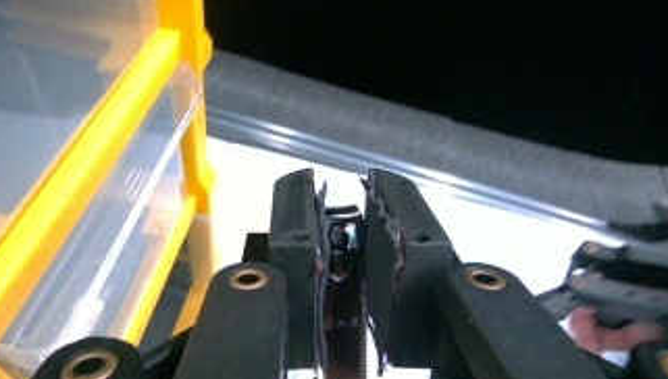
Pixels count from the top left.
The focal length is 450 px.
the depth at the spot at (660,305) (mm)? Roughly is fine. 240 millimetres.
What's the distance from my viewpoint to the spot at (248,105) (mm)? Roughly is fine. 1337 millimetres.
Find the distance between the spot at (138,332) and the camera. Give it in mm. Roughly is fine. 190 millimetres.
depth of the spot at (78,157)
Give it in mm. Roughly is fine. 121 millimetres.
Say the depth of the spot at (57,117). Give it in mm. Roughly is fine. 117 millimetres.
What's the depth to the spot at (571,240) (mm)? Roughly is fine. 425 millimetres.
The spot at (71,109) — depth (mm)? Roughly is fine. 122 millimetres.
